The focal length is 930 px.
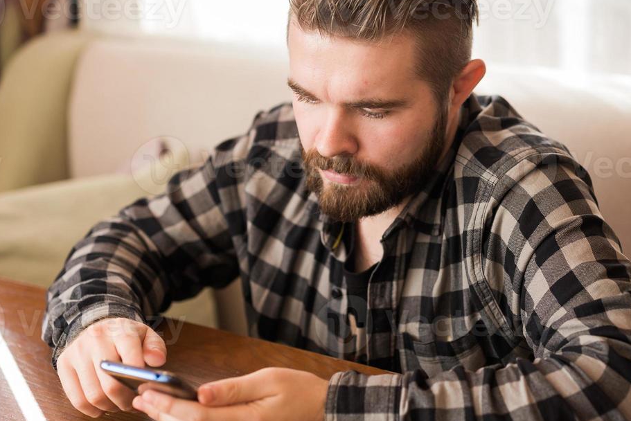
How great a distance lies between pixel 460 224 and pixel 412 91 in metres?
0.19

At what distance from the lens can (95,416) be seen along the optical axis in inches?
40.7

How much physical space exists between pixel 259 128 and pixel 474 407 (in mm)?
700

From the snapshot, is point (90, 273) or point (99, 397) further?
point (90, 273)

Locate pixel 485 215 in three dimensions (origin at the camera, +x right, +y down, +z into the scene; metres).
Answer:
(0.21, 0.01, 1.16)

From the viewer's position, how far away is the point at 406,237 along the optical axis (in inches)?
49.6

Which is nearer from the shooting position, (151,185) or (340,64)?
(340,64)

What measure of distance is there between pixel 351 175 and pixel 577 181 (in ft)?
0.92

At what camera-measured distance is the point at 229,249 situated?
1491mm

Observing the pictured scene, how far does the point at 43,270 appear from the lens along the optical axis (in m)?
1.90

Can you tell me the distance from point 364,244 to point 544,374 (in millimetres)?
454

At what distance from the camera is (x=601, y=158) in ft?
4.91

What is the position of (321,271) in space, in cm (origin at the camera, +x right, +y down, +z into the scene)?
(1, 9, 137)

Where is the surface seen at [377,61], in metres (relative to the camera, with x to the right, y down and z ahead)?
(0.07, -0.18, 1.11)

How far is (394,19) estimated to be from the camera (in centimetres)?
110

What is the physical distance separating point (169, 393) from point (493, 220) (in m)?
0.46

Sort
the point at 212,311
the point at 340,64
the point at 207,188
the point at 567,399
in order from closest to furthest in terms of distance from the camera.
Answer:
the point at 567,399, the point at 340,64, the point at 207,188, the point at 212,311

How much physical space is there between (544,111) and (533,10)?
27 centimetres

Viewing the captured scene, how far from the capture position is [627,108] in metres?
1.49

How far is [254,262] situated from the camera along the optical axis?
143cm

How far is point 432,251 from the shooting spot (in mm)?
1248

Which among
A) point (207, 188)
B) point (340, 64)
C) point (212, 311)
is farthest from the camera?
point (212, 311)

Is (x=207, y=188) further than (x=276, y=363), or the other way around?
(x=207, y=188)
